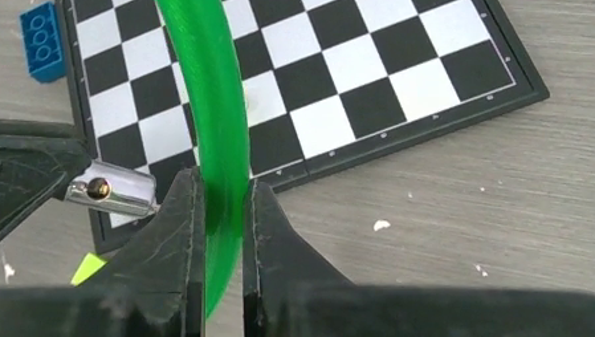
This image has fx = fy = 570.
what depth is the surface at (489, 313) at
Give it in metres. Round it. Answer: Around 0.04 m.
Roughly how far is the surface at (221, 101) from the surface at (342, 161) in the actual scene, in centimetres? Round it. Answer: Around 27 cm.
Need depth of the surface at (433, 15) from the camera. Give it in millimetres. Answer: Around 398 mm.
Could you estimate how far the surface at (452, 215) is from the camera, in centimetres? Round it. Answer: Around 38 cm.
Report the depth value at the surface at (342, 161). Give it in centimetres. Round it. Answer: Around 38 cm.
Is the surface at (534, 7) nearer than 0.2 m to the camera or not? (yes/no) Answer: No.
